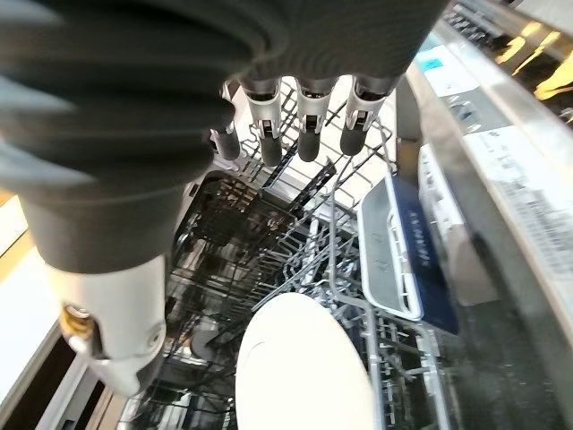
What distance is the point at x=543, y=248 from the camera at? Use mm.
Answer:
107
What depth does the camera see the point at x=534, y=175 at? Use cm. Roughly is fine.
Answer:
13
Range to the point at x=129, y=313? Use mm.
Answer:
70
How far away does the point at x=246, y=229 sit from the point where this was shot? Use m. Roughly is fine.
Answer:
0.61
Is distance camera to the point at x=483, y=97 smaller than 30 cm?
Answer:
Yep
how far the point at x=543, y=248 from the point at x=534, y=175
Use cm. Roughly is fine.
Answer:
4
